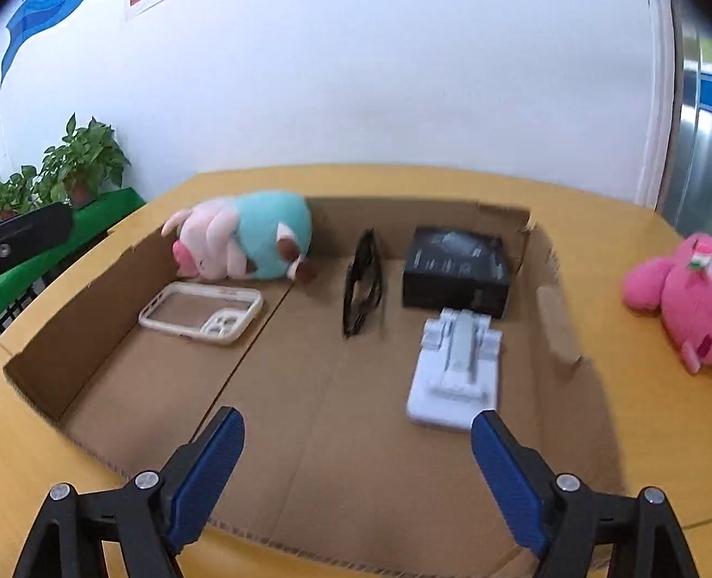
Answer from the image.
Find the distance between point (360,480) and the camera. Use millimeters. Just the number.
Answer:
186
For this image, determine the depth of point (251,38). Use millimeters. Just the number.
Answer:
637
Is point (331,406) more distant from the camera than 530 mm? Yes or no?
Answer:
No
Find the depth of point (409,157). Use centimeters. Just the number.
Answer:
76.3
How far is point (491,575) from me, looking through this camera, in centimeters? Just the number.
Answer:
12.4
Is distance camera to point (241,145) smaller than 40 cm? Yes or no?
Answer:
No
